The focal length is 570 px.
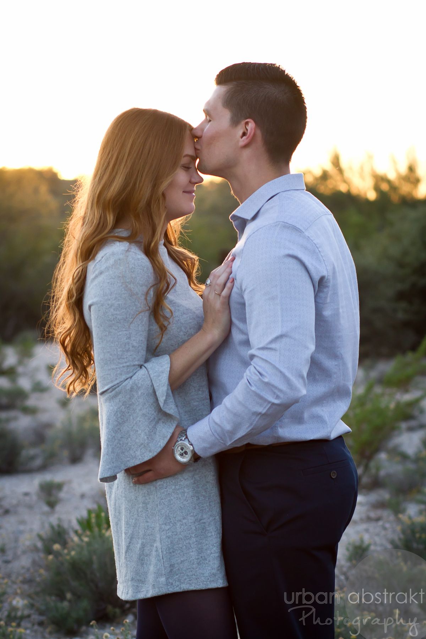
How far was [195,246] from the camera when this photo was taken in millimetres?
20828

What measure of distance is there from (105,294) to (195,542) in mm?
819

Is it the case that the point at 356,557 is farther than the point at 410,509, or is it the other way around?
the point at 410,509

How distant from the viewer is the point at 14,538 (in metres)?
4.96

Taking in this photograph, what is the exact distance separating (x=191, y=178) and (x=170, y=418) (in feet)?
3.15

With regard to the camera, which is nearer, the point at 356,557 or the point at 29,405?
the point at 356,557

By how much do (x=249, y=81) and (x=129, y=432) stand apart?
52.2 inches

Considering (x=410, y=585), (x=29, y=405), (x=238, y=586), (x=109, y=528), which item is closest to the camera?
(x=238, y=586)

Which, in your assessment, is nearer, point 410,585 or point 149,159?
point 149,159

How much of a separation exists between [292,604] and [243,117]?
1.64 m

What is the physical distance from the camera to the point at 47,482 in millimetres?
5719

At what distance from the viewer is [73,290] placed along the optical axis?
1.94m

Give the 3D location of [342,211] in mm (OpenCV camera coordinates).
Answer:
(5107, -4267, 22641)

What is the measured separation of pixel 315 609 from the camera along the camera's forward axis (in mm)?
1764

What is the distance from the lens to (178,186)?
212cm

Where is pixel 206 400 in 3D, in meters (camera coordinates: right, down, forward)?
(-0.02, 0.28, 1.98)

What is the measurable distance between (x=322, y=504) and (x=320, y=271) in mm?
722

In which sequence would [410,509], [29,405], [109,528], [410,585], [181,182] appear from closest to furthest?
[181,182]
[410,585]
[109,528]
[410,509]
[29,405]

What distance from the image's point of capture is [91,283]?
5.97 feet

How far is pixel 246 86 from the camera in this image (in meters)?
2.09

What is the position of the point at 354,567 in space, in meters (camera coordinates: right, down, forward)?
(0.94, 1.65, 3.81)

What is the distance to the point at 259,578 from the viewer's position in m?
1.77

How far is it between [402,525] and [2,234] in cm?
1712
